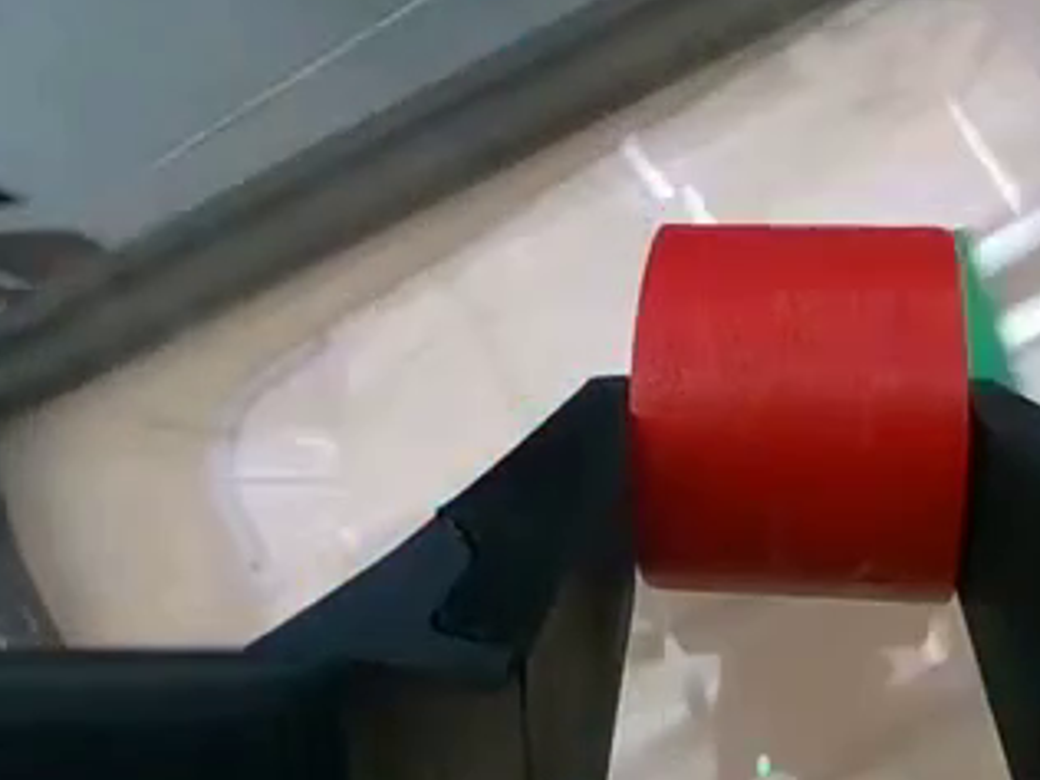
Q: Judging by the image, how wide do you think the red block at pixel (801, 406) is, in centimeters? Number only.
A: 2.9
